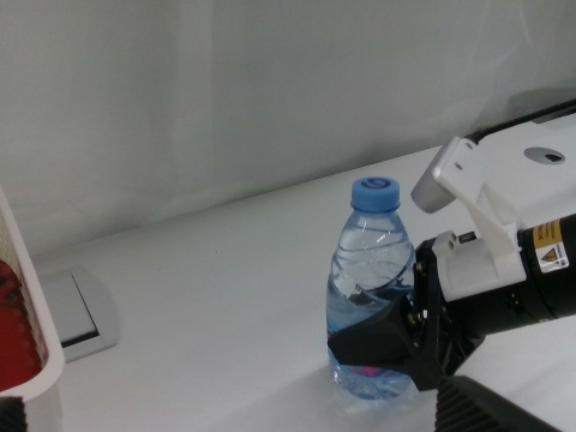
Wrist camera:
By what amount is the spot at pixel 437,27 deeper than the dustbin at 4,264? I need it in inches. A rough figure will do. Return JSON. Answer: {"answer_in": 13}
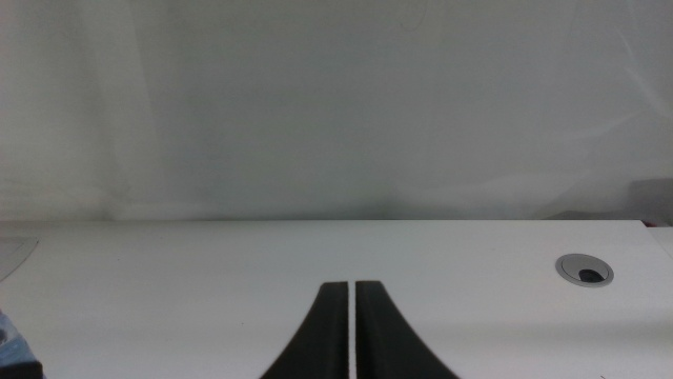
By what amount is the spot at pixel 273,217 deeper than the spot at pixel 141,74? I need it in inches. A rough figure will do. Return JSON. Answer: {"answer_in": 4}
